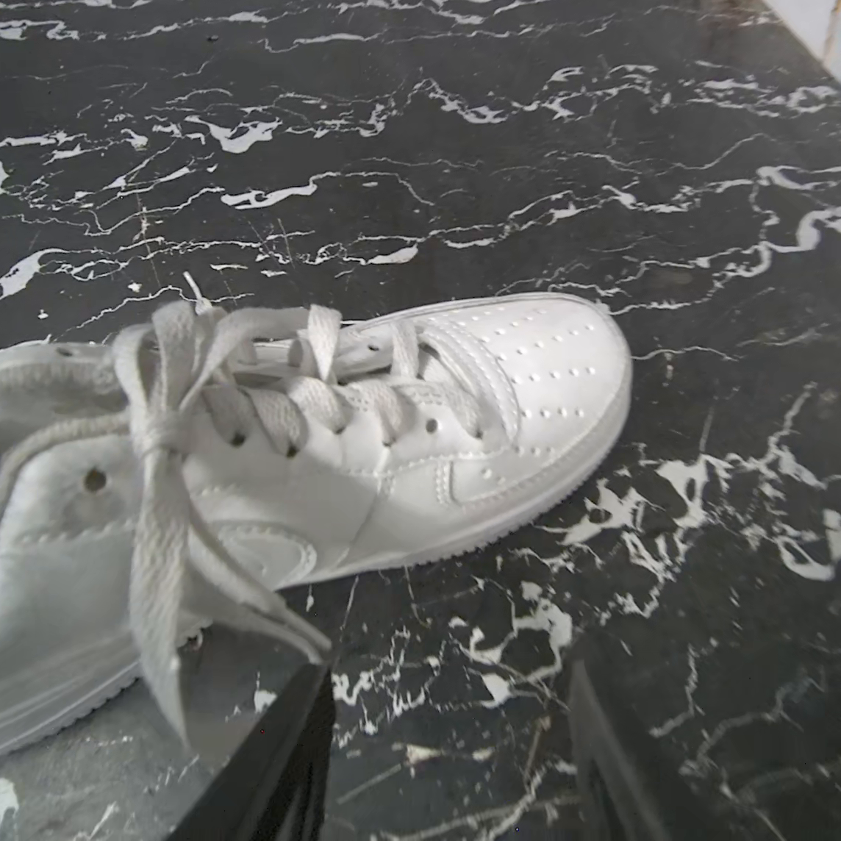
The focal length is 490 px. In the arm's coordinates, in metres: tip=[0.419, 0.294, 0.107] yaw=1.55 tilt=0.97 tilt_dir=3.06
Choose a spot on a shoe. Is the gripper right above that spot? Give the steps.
Shoe: pixel (18, 523)
Going straight down, the gripper lands at: (432, 693)
Offset right in the picture ≈ -0.085 m
Offset up in the picture ≈ 0.025 m
Picture right, in the arm's axes = (cos(yaw), sin(yaw)) = (cos(1.55), sin(1.55)) = (0.021, 1.000)
Picture up, in the arm's axes = (-sin(yaw), cos(yaw)) = (-1.000, 0.021)
Move = offset right × picture right + offset up × picture up = -0.085 × (0.021, 1.000) + 0.025 × (-1.000, 0.021) = (-0.027, -0.084) m
Target = tip + move = (0.419, 0.294) + (-0.027, -0.084) = (0.392, 0.210) m
Length of the move = √((-0.027)² + (-0.084)²) = 0.088 m
Lined up (within 0.02 m)? 0.088 ≥ 0.02, so no
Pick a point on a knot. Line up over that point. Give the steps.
Knot: pixel (160, 434)
Going straight down, the gripper lands at: (432, 693)
Offset right in the picture ≈ -0.062 m
Offset up in the picture ≈ 0.043 m
Picture right, in the arm's axes = (cos(yaw), sin(yaw)) = (cos(1.55), sin(1.55)) = (0.021, 1.000)
Picture up, in the arm's axes = (-sin(yaw), cos(yaw)) = (-1.000, 0.021)
Move = offset right × picture right + offset up × picture up = -0.062 × (0.021, 1.000) + 0.043 × (-1.000, 0.021) = (-0.044, -0.061) m
Target = tip + move = (0.419, 0.294) + (-0.044, -0.061) = (0.375, 0.233) m
Length of the move = √((-0.044)² + (-0.061)²) = 0.075 m
Lined up before moving (within 0.02 m)? 0.075 ≥ 0.02, so no
